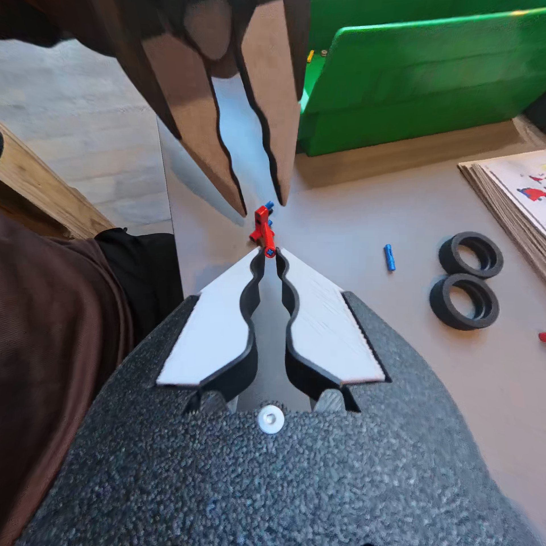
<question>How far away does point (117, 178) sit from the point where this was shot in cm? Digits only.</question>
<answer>108.3</answer>
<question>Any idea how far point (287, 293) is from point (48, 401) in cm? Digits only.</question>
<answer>19.1</answer>
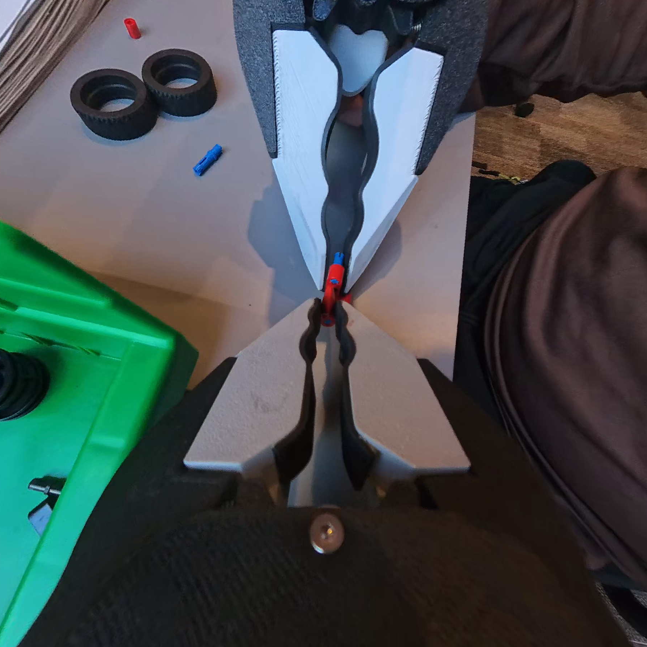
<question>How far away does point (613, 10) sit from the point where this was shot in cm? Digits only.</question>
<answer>19.5</answer>
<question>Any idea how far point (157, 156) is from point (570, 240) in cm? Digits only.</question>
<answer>31.0</answer>
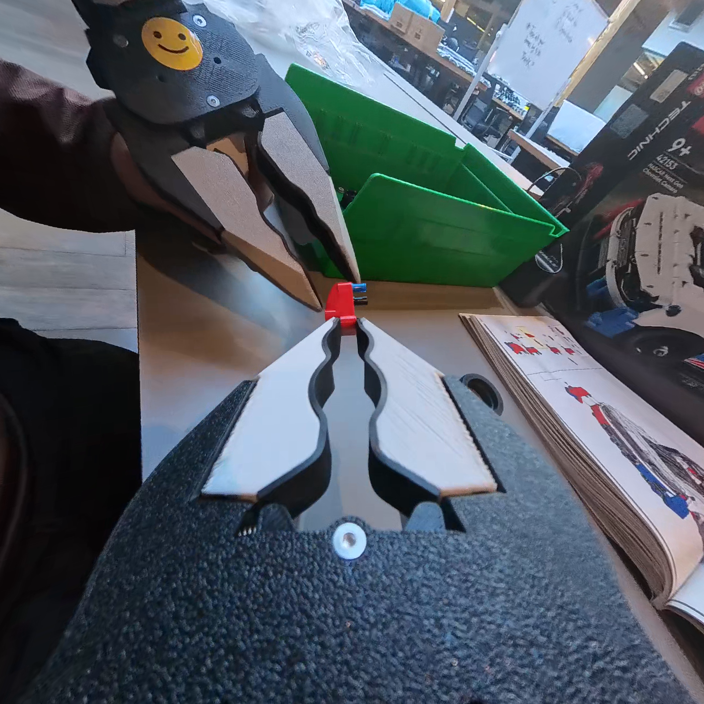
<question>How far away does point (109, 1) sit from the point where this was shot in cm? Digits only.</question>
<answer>12.8</answer>
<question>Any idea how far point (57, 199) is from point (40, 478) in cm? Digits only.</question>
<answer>19.0</answer>
